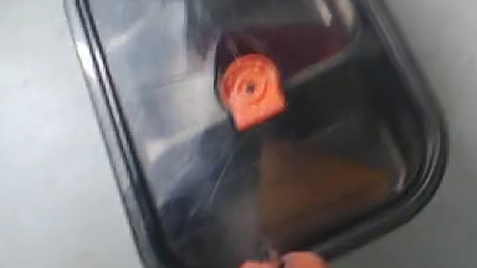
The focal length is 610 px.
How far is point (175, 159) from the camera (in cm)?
29.3
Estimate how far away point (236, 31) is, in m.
0.313
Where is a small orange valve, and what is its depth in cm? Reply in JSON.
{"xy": [251, 92], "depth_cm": 29.8}
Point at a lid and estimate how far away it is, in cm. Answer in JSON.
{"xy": [267, 113], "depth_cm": 29.3}
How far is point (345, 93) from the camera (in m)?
0.291
